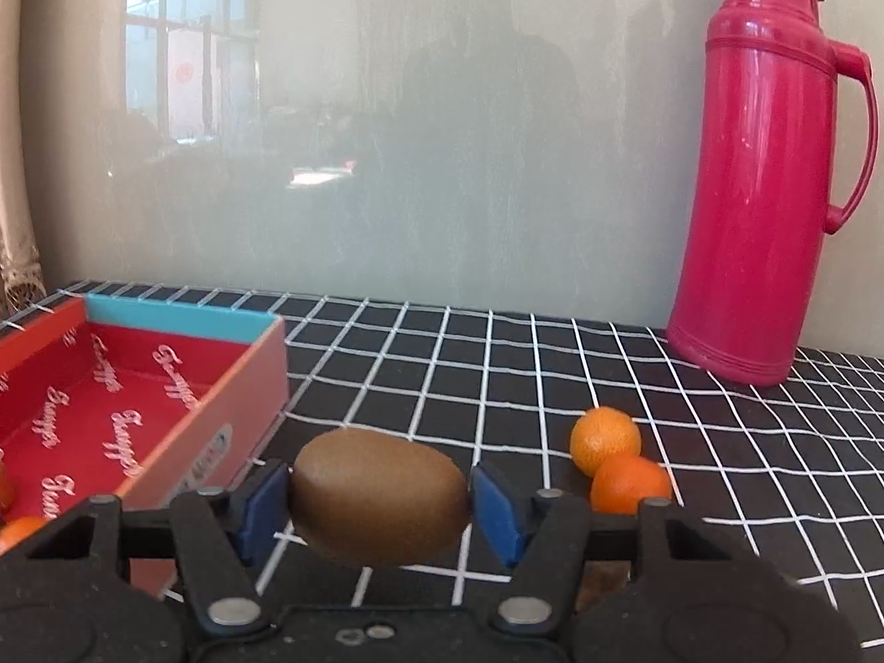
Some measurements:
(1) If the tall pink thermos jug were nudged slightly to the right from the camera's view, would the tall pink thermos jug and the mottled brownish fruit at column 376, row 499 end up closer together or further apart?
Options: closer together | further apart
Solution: further apart
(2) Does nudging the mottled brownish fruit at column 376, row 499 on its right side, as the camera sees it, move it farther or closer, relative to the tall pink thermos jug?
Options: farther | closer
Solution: farther
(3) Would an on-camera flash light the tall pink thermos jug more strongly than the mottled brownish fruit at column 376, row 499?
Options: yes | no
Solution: no
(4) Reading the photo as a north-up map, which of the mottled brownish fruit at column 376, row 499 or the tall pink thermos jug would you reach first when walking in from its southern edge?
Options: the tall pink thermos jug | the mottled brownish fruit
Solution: the mottled brownish fruit
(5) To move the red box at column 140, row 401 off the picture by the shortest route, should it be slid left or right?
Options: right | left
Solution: left
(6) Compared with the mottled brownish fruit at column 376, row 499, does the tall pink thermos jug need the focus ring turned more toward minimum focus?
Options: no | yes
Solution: no
